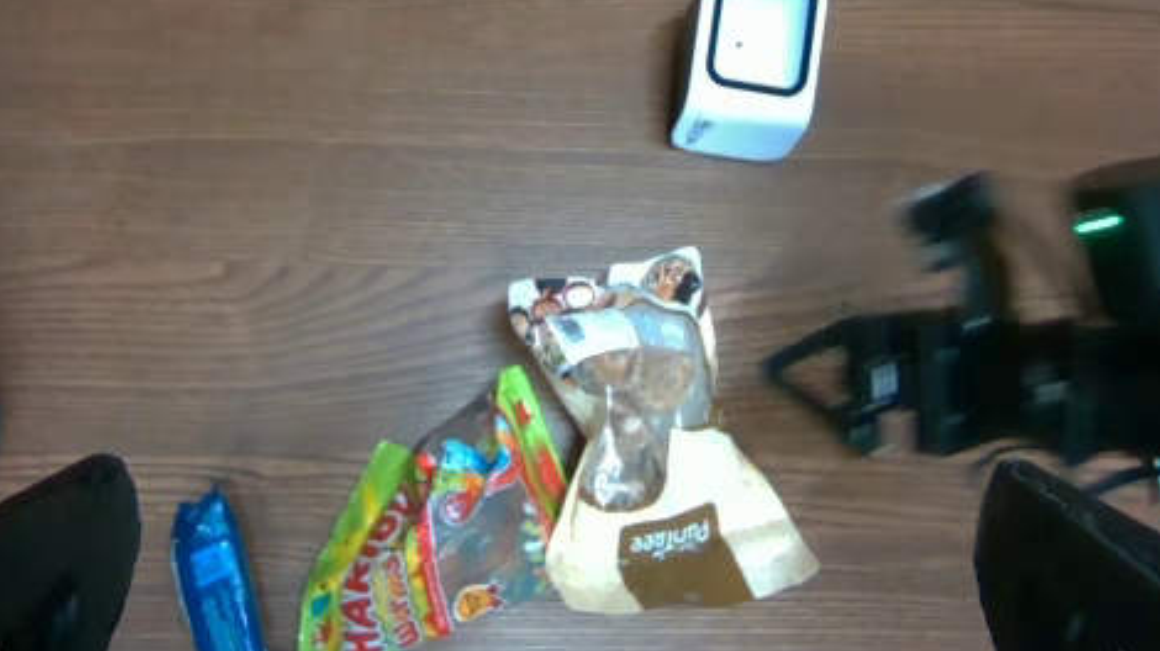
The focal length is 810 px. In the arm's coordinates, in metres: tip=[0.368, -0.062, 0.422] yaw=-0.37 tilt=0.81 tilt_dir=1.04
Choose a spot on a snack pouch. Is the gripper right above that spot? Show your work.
Snack pouch: pixel (433, 558)
Where the gripper would land: (433, 504)
Error right in the picture ≈ 0.001 m
Error up in the picture ≈ -0.028 m
Picture right, in the arm's axes = (cos(yaw), sin(yaw)) = (cos(-0.37), sin(-0.37)) = (0.932, -0.362)
Picture up, in the arm's axes = (-sin(yaw), cos(yaw)) = (0.362, 0.932)
Move = error right × picture right + error up × picture up = 0.001 × (0.932, -0.362) + (-0.028) × (0.362, 0.932) = (-0.009, -0.026) m
Goal = tip + move = (0.368, -0.062) + (-0.009, -0.026) = (0.359, -0.088) m
Distance to move = √((-0.009)² + (-0.026)²) = 0.028 m
Lined up (within 0.02 m)? 0.028 ≥ 0.02, so no
